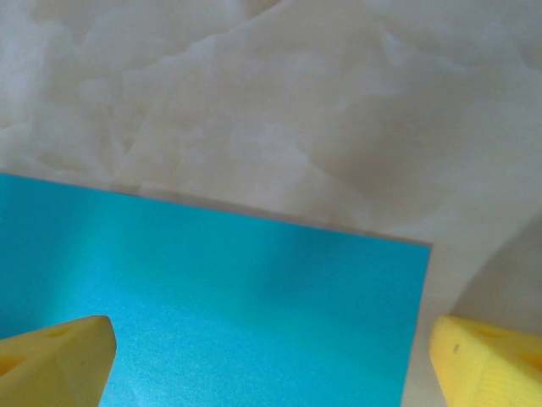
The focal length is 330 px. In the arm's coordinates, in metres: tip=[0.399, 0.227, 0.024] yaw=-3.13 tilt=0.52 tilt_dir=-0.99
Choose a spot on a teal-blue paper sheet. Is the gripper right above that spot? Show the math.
Teal-blue paper sheet: at (234, 309)
Going straight down, the gripper lands at: (285, 317)
Offset right in the image: about -0.018 m
Offset up in the image: about 0.001 m
Image right, in the arm's axes = (cos(yaw), sin(yaw)) = (cos(-3.13), sin(-3.13)) = (-1.000, -0.012)
Image up, in the arm's axes = (-sin(yaw), cos(yaw)) = (0.012, -1.000)
Move = offset right * image right + offset up * image up = -0.018 * (-1.000, -0.012) + 0.001 * (0.012, -1.000) = (0.018, -0.001) m
New position = tip + move = (0.399, 0.227) + (0.018, -0.001) = (0.417, 0.226) m
Distance to move = sqrt(0.018^2 + (-0.001)^2) = 0.018 m
Lined up (within 0.02 m)? 0.018 < 0.02, so yes
